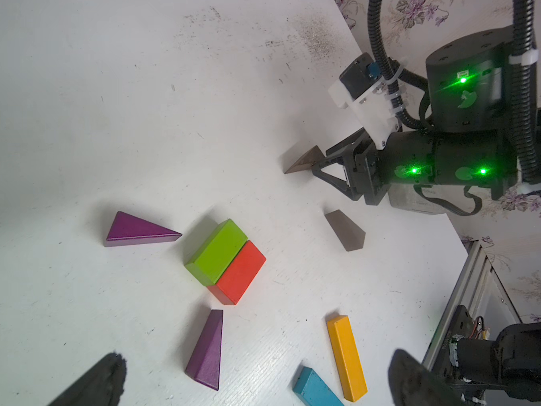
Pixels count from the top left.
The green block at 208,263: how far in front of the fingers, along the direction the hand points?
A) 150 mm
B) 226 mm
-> A)
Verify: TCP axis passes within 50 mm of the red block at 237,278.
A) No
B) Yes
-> A)
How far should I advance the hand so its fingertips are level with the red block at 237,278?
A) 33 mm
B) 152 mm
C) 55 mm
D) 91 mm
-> B)
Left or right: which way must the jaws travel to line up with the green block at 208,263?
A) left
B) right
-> A)
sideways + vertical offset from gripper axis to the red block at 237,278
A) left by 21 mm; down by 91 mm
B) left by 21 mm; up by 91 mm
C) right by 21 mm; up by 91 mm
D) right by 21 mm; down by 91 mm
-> A)
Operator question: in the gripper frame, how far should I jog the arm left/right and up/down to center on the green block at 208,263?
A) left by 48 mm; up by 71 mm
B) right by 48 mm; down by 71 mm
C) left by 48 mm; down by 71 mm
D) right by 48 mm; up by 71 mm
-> C)
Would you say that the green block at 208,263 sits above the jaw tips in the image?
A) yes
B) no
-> A)
